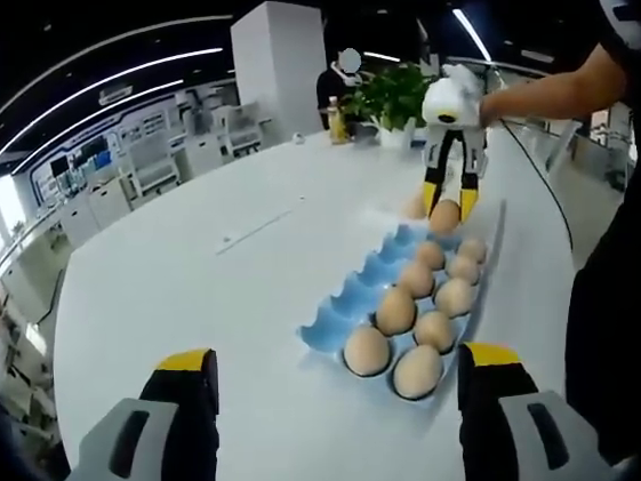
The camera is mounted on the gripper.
Please compare the point at column 246, row 186 and the point at column 359, row 299 and say which is nearer to the camera.
Answer:
the point at column 359, row 299
Check whether the distance from the camera to the held egg at column 445, row 216 exceeds 13 centimetres. Reply YES or NO.
Answer:
YES
How far from the camera would you say the egg tray at column 354, row 295 is? No need to be exact. Write numbers in words.
Answer:
twenty-seven centimetres
Guess how far the point at column 419, row 427 is from the lens. No need to be exact. Write numbers in words.
Answer:
fifteen centimetres
